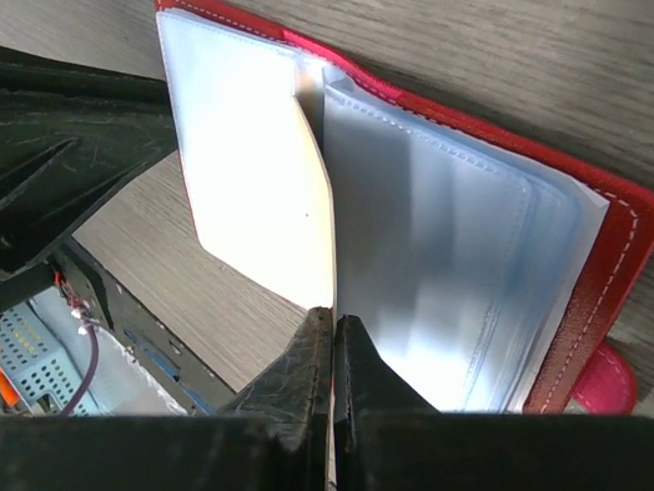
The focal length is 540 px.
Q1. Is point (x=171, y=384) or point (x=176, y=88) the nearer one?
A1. Point (x=176, y=88).

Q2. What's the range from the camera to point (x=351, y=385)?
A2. About 89 mm.

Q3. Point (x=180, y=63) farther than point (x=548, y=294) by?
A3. About 58 mm.

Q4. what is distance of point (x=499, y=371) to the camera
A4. About 133 mm.

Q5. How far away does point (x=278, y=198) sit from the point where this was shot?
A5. About 174 mm.

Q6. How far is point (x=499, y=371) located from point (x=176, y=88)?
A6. About 132 mm.

